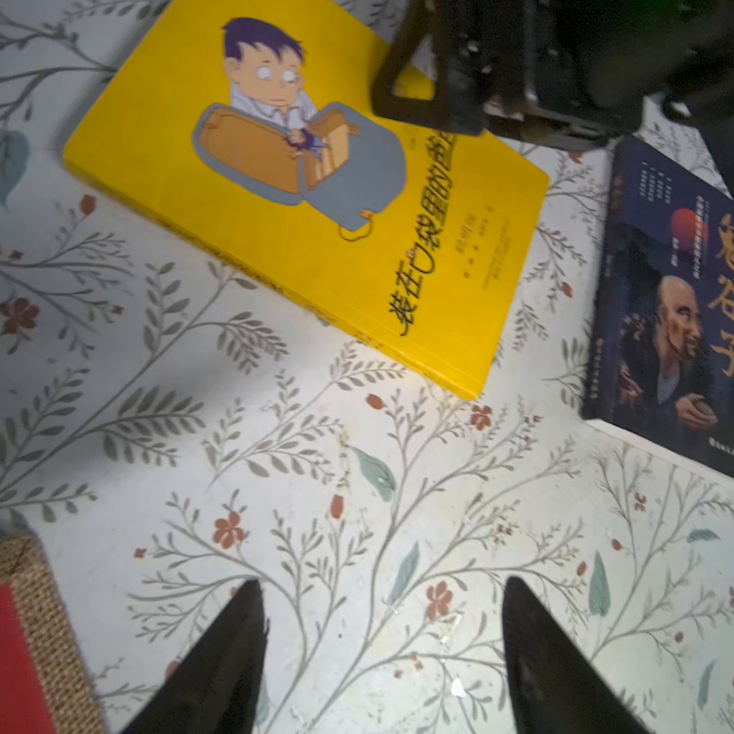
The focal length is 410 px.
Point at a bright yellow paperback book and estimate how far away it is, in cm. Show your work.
Location: (374, 215)
Endpoints: (136, 49), (520, 271)
Apparent size = √((520 − 136)² + (271 − 49)²) = 444 px
Real size ≈ 21.3 cm
Distance = focal length × real size / apparent size = 410 × 21.3 / 444 = 19.7 cm
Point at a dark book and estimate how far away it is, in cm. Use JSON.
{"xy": [672, 382], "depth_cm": 27.3}
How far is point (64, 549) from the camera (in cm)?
15.3
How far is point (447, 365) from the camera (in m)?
0.216
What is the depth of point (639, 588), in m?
0.252
